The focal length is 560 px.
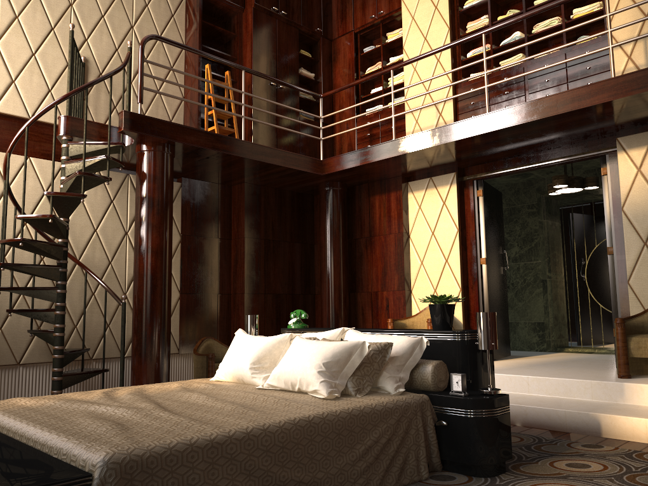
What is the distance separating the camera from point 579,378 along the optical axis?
13.1ft

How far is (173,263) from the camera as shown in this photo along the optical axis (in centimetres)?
577

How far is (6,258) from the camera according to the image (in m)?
4.67

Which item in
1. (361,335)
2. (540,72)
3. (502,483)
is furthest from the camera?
(540,72)

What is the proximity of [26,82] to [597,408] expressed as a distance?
16.9ft

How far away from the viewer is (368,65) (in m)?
6.96

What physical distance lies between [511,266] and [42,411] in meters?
5.68

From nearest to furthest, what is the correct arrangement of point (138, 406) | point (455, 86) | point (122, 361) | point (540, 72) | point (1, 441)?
1. point (1, 441)
2. point (138, 406)
3. point (122, 361)
4. point (540, 72)
5. point (455, 86)

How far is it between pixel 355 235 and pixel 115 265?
2.58 m

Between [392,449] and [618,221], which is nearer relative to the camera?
[392,449]

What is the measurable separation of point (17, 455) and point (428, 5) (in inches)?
225

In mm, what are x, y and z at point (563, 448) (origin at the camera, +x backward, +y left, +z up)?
(-3093, -1317, -1130)

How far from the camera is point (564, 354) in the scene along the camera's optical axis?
6.06 m

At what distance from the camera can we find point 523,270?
6.73 metres

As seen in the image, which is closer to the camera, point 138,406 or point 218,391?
point 138,406

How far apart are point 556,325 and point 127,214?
493 centimetres

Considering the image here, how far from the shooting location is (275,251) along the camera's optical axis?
642 centimetres

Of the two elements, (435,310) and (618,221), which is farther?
(618,221)

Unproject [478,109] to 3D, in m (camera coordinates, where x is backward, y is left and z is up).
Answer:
(-5.58, -1.53, 1.32)

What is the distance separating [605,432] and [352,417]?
6.34 ft

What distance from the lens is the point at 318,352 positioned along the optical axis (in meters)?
2.70

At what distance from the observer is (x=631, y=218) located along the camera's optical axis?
4.46 metres

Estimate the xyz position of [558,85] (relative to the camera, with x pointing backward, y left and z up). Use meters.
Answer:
(-5.03, -2.09, 1.41)
